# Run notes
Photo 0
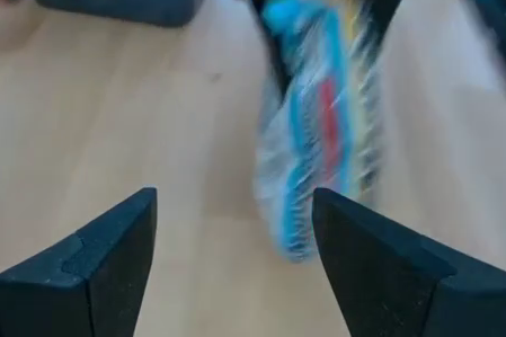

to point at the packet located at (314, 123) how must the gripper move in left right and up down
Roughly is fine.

Roughly 4cm to the right and 1cm up.

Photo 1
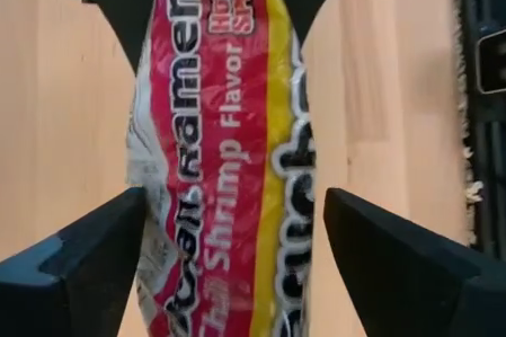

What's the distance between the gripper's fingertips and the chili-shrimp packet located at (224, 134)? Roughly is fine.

Estimated at 3cm.

